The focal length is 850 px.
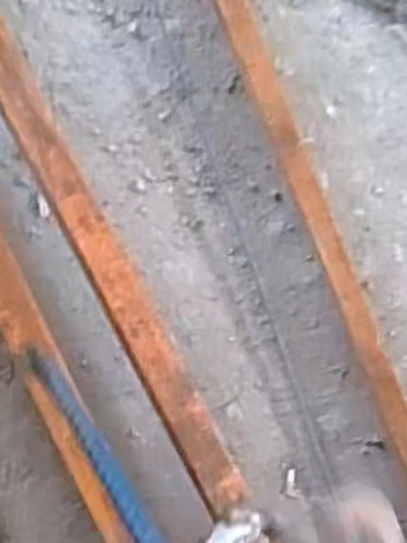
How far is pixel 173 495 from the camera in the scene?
1238 millimetres

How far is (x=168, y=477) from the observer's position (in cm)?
123.7

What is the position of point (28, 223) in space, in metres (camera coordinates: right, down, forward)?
(-0.257, -0.069, 1.291)

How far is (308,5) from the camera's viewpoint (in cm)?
136.8

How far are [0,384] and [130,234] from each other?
0.290 metres

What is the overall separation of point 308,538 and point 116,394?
36.0cm

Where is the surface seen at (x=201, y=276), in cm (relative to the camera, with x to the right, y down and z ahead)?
(-0.2, 0.9, 129.3)

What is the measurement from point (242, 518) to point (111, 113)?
0.834m

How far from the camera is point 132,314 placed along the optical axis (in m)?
1.179

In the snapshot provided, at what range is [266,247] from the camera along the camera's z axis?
1300 mm

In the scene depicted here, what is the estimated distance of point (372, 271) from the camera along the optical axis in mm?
1310

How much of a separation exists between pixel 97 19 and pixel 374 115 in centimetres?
44.9

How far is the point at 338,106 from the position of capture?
4.407 ft

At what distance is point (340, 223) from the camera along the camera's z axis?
1294 mm

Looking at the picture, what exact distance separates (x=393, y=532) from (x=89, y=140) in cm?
72.4

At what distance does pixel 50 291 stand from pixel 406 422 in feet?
1.845

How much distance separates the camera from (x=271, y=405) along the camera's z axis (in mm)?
1276

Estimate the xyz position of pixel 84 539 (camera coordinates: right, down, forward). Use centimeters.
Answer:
(-17.3, 39.3, 123.3)
